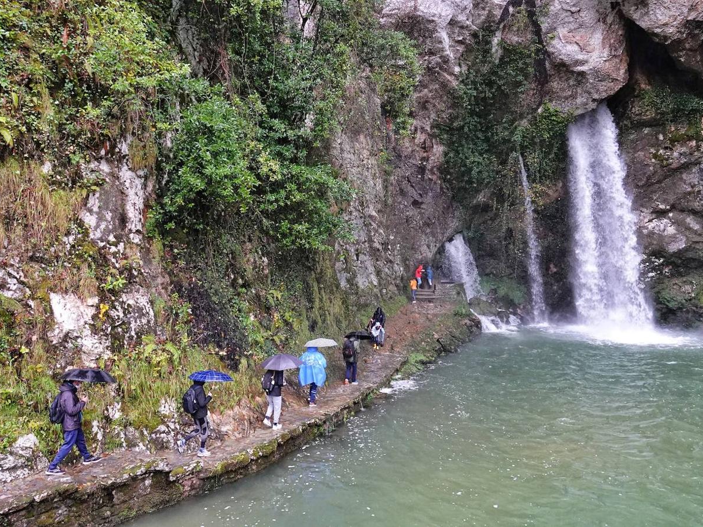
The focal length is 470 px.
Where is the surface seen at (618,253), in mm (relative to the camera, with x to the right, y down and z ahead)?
(13232, -511, 23433)

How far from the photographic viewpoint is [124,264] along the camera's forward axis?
8.47 metres

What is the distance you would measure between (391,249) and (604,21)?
47.1ft

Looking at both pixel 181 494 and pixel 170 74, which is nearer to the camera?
pixel 181 494

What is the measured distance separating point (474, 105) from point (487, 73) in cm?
160

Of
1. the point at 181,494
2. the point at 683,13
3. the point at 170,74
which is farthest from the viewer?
the point at 683,13

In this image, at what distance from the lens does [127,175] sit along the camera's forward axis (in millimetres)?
8986

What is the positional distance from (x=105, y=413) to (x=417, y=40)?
70.1ft

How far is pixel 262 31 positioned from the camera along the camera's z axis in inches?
492

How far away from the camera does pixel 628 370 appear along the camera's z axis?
14508mm

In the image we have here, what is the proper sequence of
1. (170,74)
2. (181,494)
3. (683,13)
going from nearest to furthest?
1. (181,494)
2. (170,74)
3. (683,13)

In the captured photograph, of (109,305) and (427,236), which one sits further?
(427,236)

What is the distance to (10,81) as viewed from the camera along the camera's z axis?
25.4 ft

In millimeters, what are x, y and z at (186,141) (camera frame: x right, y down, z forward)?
(-3296, -2432, 9212)

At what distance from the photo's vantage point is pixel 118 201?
343 inches

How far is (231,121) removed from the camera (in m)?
9.48

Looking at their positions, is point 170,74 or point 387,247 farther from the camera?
point 387,247

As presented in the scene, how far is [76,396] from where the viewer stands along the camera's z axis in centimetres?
669

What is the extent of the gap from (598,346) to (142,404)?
1680 cm

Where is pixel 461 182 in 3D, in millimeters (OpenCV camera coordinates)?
(5928, -4388, 25337)

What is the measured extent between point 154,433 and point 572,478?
6846mm

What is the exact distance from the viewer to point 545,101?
23.5m

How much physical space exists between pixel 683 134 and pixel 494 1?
10939 millimetres
